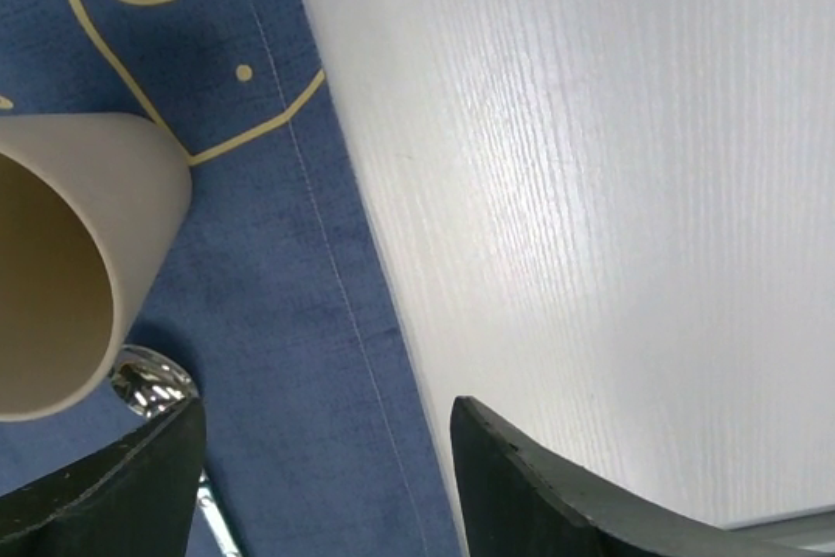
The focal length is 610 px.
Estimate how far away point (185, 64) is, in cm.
25.1
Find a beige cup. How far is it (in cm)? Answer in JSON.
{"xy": [8, 239], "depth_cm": 22.7}
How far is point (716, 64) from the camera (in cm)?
24.9
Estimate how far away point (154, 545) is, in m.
0.107
